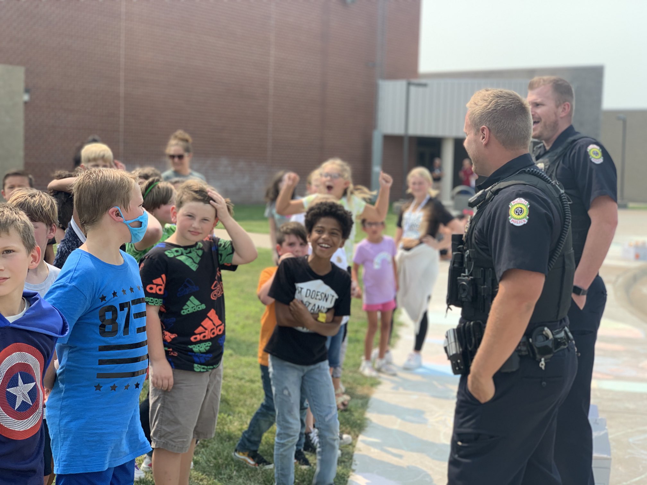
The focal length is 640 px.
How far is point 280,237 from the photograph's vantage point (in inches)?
176

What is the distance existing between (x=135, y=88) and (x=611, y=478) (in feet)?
78.3

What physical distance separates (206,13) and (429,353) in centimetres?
2293

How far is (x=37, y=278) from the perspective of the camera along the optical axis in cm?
283

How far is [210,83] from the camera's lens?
27438mm

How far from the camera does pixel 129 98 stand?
2477 cm

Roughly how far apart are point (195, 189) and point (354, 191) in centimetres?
229

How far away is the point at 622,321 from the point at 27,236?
9.06m

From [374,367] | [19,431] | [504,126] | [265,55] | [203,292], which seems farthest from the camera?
[265,55]

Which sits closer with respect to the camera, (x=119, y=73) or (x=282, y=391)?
(x=282, y=391)

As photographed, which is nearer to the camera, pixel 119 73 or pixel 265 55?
pixel 119 73

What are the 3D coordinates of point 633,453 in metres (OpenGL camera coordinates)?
(2.30, -1.56, -4.73)

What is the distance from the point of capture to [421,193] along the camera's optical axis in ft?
22.3

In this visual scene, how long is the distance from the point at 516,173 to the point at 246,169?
27199 mm

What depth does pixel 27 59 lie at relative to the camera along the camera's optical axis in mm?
21812

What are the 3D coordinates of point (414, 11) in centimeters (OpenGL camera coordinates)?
(511, 1299, -3581)

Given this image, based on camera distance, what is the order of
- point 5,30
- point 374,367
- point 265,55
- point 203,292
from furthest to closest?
point 265,55 > point 5,30 > point 374,367 > point 203,292

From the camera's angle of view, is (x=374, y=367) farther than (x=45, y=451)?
Yes

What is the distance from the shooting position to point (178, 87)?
26.3m

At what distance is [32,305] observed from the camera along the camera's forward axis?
2293 mm

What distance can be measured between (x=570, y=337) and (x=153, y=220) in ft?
7.13

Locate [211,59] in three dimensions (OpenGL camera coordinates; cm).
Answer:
(-480, 784, -2730)

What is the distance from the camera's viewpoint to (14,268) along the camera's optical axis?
2260mm
